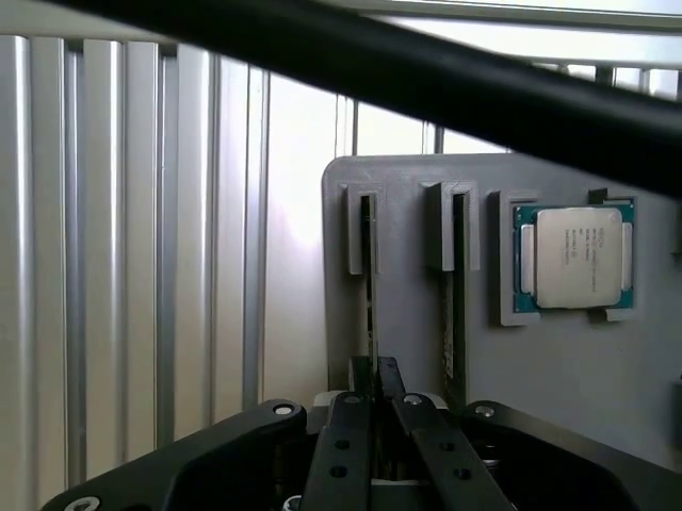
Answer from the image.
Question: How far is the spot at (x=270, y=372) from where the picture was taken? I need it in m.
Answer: Around 0.189 meters.

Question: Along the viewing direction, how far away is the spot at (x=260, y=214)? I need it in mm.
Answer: Roughly 188 millimeters from the viewpoint.

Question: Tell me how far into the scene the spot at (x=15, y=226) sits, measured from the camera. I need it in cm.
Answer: Looks like 18.0 centimeters.

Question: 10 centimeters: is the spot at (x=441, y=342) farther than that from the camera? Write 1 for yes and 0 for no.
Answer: 1

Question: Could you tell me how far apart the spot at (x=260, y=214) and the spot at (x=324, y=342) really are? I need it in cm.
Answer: The distance is about 6.4 centimeters.

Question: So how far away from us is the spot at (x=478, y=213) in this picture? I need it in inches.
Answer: About 7.2 inches from the camera.

